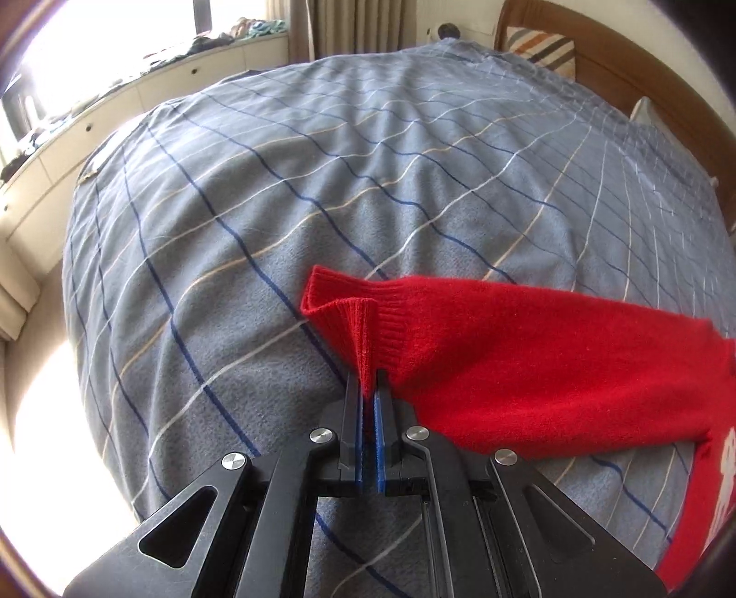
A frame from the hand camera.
1. What's the range from the camera to the point at (131, 324)?
11.4 centimeters
2. What's the range from the camera to the point at (547, 147)?
25.2 centimeters
3. What's the range from the camera to the point at (344, 119)?
23.9 centimeters
4. What's the range from the camera to the point at (446, 87)?
33.4 centimeters
5. What's the range from the camera to the point at (395, 317)?
11.6 centimeters
6. What's the range from the camera to the point at (227, 225)?
14.8 centimeters
7. Report the depth value at the point at (123, 301).
12.0 centimeters
8. what is distance between the point at (227, 225) and the point at (446, 87)
40.5 centimeters
